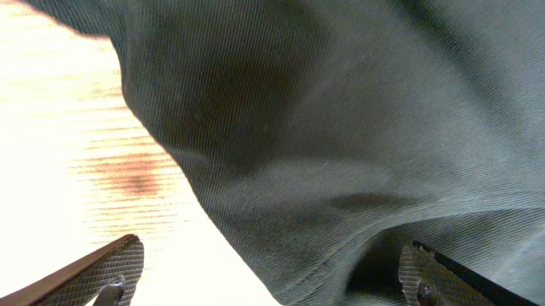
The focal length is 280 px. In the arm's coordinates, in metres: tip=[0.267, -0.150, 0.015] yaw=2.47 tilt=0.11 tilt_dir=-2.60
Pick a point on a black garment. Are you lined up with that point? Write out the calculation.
Black garment: at (343, 113)
Going straight down, the gripper lands at: (269, 212)
Gap right in the picture ≈ 0.028 m
Gap up in the picture ≈ 0.043 m
Picture right, in the arm's axes = (cos(yaw), sin(yaw)) = (cos(2.47), sin(2.47)) = (-0.783, 0.622)
Picture up, in the arm's axes = (-sin(yaw), cos(yaw)) = (-0.622, -0.783)
Move = gap right * picture right + gap up * picture up = 0.028 * (-0.783, 0.622) + 0.043 * (-0.622, -0.783) = (-0.049, -0.016) m
New position = tip + move = (0.267, -0.150) + (-0.049, -0.016) = (0.218, -0.166) m
Length of the move = sqrt((-0.049)^2 + (-0.016)^2) = 0.052 m
Lined up (within 0.02 m)? 0.052 >= 0.02, so no
